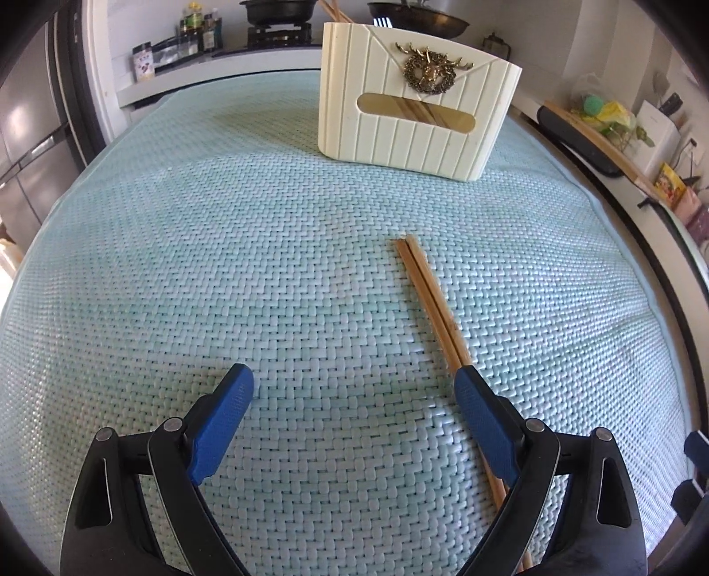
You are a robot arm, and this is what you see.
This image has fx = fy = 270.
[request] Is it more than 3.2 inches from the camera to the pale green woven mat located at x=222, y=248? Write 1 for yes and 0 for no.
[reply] 1
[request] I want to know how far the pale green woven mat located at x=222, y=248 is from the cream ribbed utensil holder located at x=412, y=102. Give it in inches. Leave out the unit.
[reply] 6.8
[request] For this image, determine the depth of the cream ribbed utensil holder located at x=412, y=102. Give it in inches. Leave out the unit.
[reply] 6.6
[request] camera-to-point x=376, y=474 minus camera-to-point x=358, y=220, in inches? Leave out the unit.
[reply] -3.2
